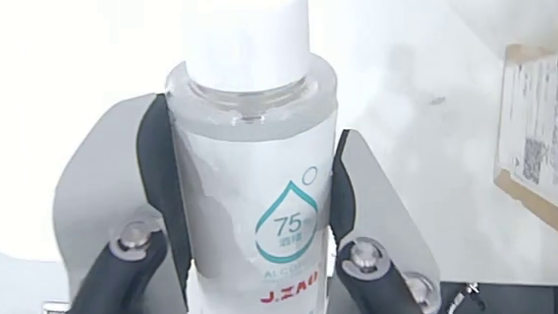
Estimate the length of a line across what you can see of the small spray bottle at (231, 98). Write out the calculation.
Physical size ≈ 3.8 cm
Endpoints: (169, 101), (335, 95)
Size in pixels = √((335 - 169)² + (101 - 95)²) = 166 px
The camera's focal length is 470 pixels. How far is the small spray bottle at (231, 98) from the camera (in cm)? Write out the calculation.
Depth = focal length · physical size / size in pixels = 470 · 3.8 / 166 = 10.8 cm
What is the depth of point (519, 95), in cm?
30.7
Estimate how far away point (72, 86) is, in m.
0.377
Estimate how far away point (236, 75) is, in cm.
10.0
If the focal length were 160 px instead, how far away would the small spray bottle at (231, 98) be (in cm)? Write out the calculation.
Depth = focal length · physical size / size in pixels = 160 · 3.8 / 166 = 3.7 cm
